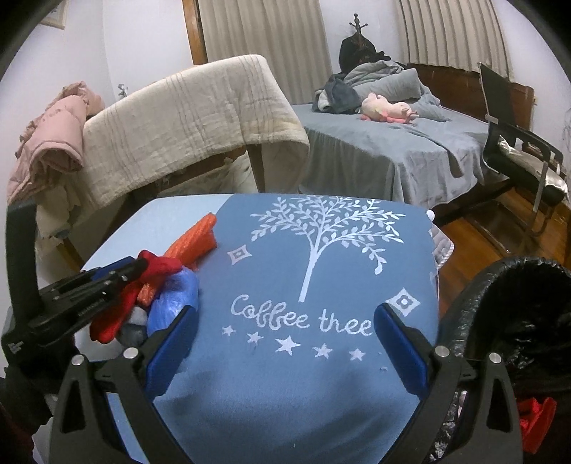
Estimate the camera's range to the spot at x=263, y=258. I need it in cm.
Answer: 25.0 centimetres
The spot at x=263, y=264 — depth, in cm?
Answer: 24.3 centimetres
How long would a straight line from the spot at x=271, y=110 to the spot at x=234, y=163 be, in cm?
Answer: 162.2 centimetres
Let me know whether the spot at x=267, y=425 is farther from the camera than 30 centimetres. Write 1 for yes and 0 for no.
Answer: 0
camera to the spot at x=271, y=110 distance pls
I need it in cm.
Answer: 49.2 centimetres
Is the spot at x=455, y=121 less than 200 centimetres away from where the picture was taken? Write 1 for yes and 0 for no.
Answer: 1
